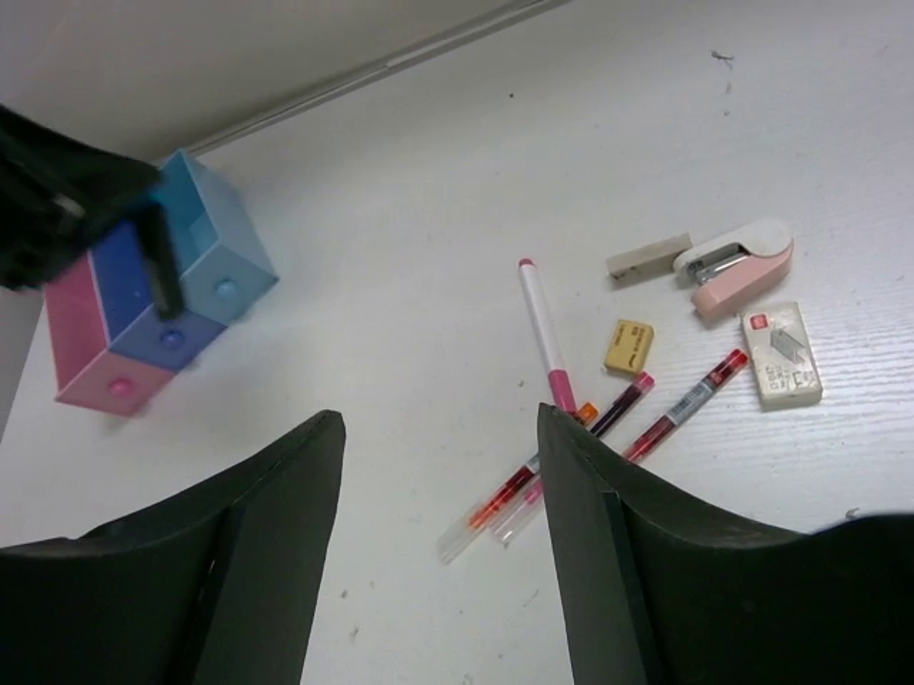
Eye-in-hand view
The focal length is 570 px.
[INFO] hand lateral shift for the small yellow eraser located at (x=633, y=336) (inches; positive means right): 4.6
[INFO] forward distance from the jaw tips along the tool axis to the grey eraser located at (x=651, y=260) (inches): 7.6
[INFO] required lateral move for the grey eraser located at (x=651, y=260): right
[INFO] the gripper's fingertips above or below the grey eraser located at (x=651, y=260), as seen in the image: below
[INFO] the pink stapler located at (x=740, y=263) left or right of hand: right
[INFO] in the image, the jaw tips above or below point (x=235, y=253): below
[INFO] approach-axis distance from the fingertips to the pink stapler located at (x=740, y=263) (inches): 6.6
